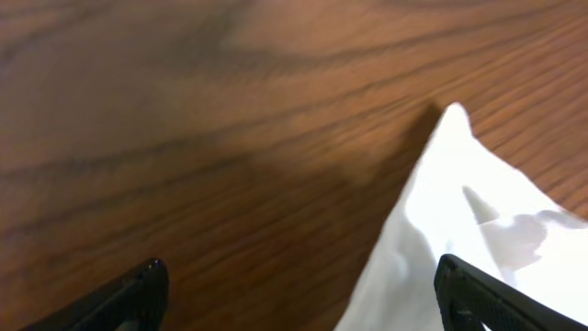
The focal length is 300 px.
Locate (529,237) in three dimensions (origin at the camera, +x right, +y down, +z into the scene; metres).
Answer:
(0.096, 0.029, 0.122)

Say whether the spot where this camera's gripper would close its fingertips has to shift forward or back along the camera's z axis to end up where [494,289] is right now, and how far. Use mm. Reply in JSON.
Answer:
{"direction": "back", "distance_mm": 26}

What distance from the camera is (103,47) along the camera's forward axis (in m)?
0.120

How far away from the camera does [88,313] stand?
61 mm

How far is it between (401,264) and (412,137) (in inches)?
2.11

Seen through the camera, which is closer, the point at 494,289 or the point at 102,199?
the point at 494,289

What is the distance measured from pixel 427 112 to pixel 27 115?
16.1cm

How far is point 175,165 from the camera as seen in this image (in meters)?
0.112

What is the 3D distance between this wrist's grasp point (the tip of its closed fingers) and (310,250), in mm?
17

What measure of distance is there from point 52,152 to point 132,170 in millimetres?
29

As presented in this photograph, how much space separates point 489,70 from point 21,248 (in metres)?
0.206

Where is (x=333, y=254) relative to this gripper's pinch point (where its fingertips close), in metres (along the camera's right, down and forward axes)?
(0.015, -0.001, 0.016)

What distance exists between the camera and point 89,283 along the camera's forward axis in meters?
0.098

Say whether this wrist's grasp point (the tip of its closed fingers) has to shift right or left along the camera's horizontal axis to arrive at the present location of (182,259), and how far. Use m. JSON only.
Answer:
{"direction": "left", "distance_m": 0.039}

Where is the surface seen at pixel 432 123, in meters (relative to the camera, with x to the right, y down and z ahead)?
(0.061, -0.019, 0.133)

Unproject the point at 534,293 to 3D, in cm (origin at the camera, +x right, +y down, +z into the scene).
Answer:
(9.3, 5.0, 11.5)

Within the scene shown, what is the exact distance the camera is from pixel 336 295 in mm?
108

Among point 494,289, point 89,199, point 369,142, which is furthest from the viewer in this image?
point 369,142

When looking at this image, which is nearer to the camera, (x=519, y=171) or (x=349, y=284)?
(x=349, y=284)

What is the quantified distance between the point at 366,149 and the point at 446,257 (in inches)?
2.04

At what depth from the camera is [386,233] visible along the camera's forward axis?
0.116 meters

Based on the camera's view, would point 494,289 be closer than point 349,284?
Yes

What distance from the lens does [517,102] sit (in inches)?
5.61

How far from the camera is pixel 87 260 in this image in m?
0.100

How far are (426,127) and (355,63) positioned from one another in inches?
1.68

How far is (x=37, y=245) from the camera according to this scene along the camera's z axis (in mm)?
99

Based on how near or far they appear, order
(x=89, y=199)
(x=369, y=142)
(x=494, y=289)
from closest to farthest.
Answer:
(x=494, y=289), (x=89, y=199), (x=369, y=142)
